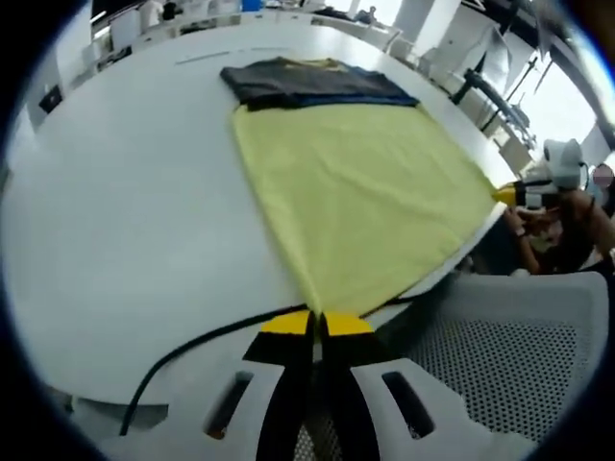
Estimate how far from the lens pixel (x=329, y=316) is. Roughly 10.5 cm
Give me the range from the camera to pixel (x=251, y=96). Roughly 19.6 cm
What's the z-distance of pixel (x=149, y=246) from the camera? Roughly 11.6 cm
